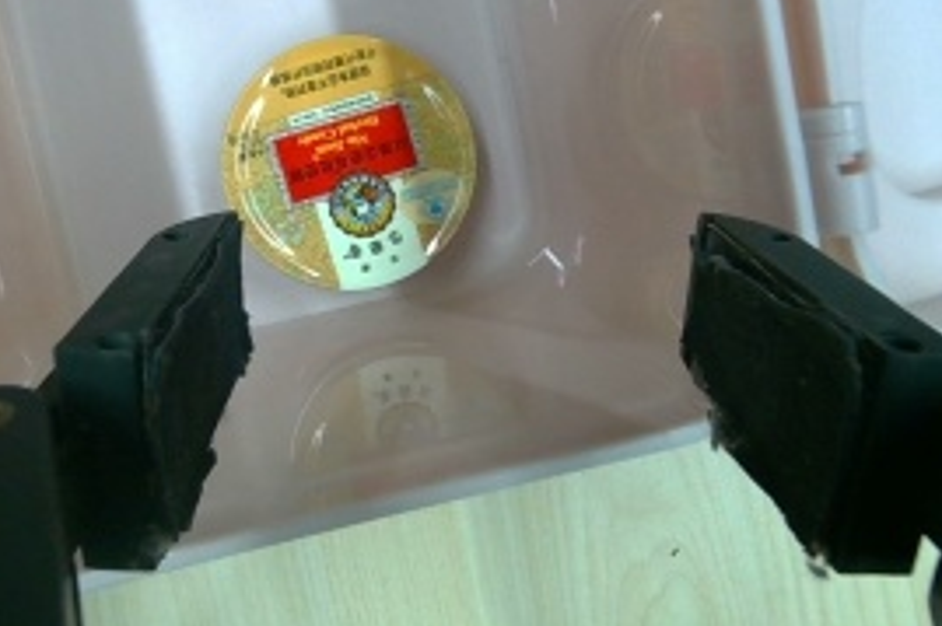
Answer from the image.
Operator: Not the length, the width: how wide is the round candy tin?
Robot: 2.7 inches
